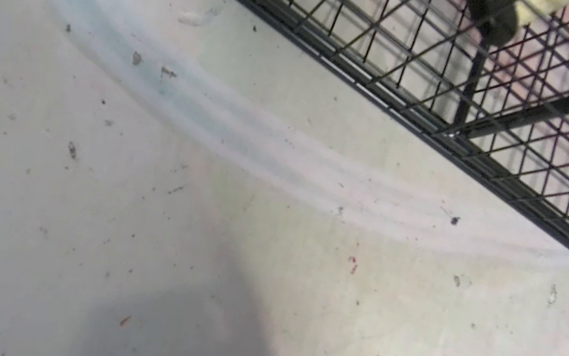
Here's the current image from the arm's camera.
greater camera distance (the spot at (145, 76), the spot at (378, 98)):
The spot at (378, 98).
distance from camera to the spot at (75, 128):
9.3 cm.
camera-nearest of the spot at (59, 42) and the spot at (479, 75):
The spot at (59, 42).
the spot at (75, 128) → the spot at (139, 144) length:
1.6 cm.
